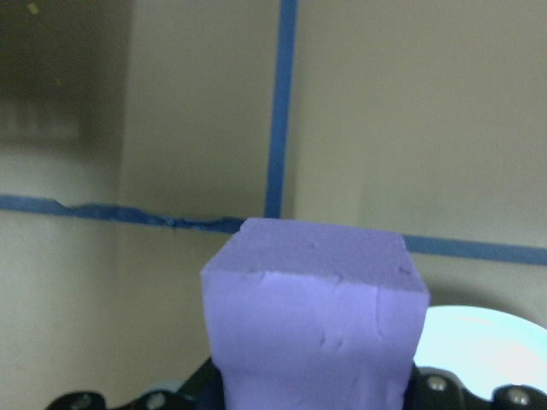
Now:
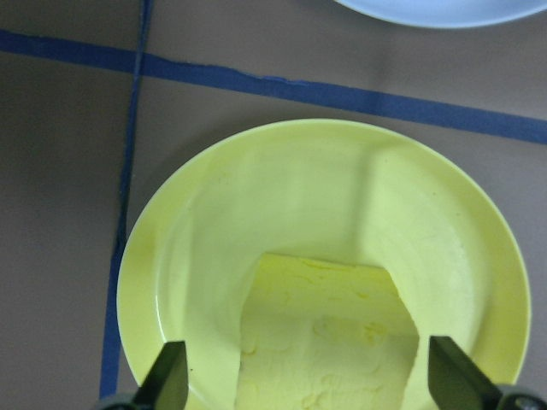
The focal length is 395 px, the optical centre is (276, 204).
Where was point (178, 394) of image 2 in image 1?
on the gripper
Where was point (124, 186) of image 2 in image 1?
out of view
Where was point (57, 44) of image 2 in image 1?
out of view
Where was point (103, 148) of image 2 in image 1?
out of view
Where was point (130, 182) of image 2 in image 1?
out of view
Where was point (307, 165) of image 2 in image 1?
out of view
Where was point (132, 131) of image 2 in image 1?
out of view
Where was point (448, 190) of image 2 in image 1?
out of view
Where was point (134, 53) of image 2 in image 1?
out of view
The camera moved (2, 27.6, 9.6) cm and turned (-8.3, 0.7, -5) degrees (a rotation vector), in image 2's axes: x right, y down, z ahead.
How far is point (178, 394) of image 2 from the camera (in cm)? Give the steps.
Match in image 1: it moves with the camera, so can't triangulate
Depth: about 13.3 cm
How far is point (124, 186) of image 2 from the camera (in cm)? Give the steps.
Match in image 1: out of view, so can't triangulate
Depth: about 20.1 cm
